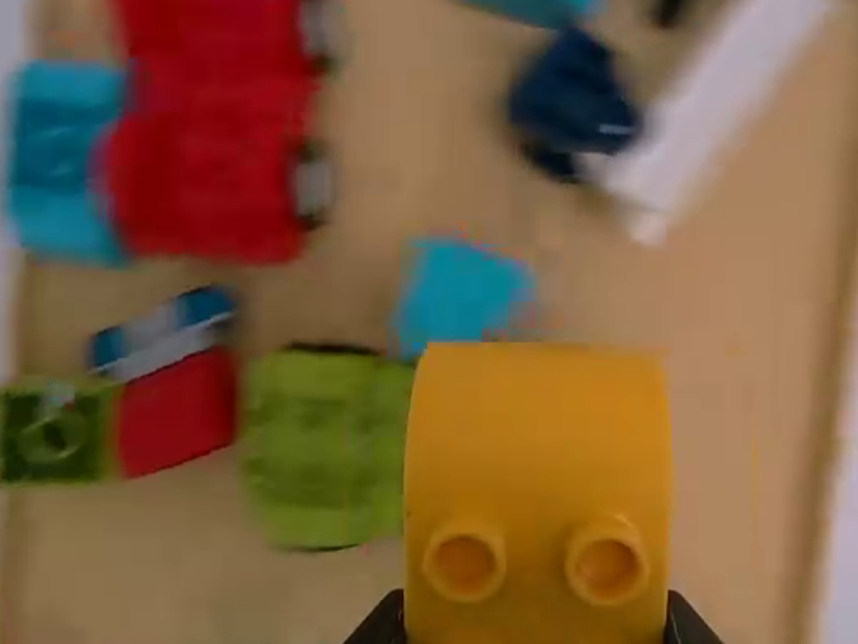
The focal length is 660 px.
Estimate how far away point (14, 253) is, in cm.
22.7
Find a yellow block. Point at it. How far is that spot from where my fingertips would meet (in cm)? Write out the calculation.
Where the fingertips would meet: pixel (526, 629), depth ≈ 9.5 cm
Yellow block: pixel (540, 470), depth ≈ 7.9 cm
Forward = object depth − fingertip depth = 7.9 − 9.5 = -1.6 cm
Right of the fingertips ≈ 0.2 cm
Down from the fingertips ≈ -2.5 cm
Total distance = √(forward² + right² + down²) = √((-1.6)² + 0.2² + (-2.5)²) = 3.0 cm
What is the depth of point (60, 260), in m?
0.224
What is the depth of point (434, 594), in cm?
8.0
